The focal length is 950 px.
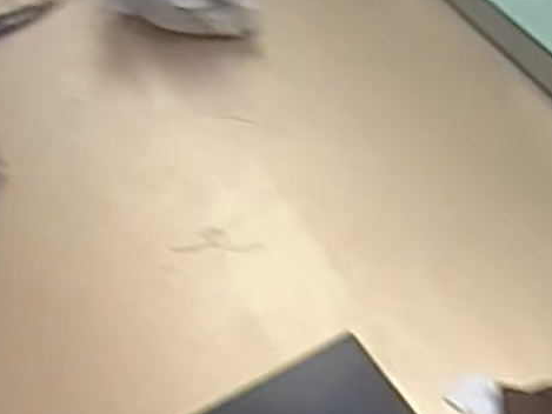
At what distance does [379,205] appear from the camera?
664 mm

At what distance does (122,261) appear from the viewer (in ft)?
1.87

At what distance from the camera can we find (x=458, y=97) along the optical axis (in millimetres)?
689

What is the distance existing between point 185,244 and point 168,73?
16.3 centimetres

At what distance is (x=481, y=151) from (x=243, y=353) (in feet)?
0.83

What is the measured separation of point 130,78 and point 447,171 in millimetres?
232

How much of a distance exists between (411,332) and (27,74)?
329 millimetres

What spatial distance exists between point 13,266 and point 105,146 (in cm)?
9.9

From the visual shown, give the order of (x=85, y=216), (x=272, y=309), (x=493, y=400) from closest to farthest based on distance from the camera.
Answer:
(x=493, y=400) → (x=272, y=309) → (x=85, y=216)

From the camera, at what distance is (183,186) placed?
0.59 meters

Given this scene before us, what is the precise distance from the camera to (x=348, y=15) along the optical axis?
2.384 feet

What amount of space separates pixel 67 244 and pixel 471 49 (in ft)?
1.06

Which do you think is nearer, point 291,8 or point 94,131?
point 94,131

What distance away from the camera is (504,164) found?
2.140 ft

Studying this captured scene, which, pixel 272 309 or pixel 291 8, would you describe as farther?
pixel 291 8

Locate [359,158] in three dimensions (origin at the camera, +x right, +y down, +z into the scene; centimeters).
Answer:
(6.3, -3.7, 71.0)

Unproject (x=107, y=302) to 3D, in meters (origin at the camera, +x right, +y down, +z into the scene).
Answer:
(-0.093, 0.054, 0.555)

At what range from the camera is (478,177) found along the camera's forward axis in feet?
2.16

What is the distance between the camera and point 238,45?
0.69m

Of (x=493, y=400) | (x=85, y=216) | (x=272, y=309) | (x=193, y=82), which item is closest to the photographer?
(x=493, y=400)

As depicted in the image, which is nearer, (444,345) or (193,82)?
(444,345)

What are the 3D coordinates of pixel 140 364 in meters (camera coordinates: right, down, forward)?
(-0.071, 0.084, 0.527)

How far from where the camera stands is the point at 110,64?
0.69 metres
